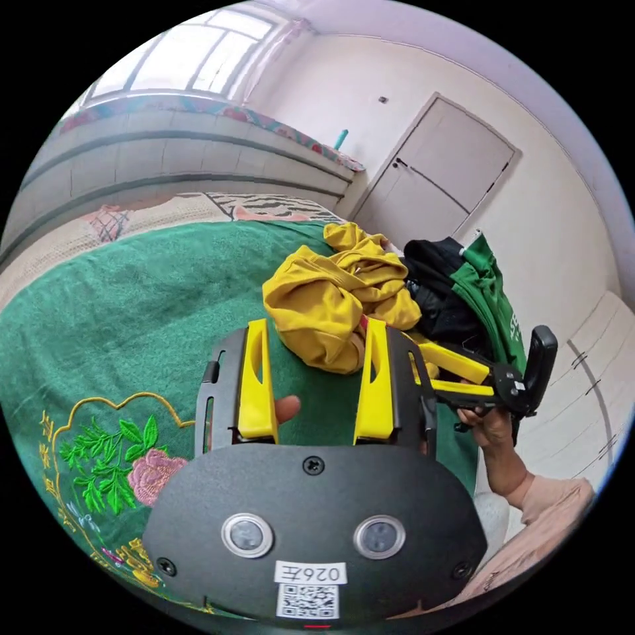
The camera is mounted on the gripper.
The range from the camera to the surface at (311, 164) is 120 centimetres.
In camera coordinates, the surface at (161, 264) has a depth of 19 centimetres.
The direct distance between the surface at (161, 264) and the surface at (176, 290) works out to 5 centimetres.
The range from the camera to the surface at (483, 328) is 27 centimetres.
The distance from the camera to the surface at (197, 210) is 32 centimetres.
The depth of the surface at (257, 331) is 11 centimetres.
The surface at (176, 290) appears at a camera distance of 19 centimetres.
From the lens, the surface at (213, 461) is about 4 centimetres away.
